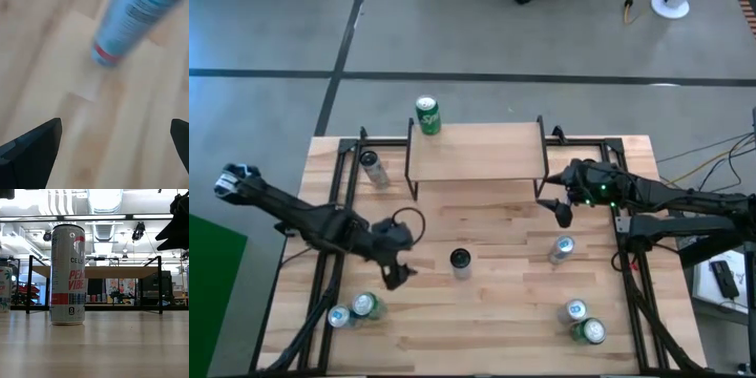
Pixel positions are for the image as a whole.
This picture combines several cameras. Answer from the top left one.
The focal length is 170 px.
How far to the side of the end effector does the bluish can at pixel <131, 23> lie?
right 1.8 centimetres
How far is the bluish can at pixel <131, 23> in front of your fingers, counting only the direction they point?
around 7.9 centimetres
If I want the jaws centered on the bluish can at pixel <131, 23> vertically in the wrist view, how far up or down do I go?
up 6.5 centimetres
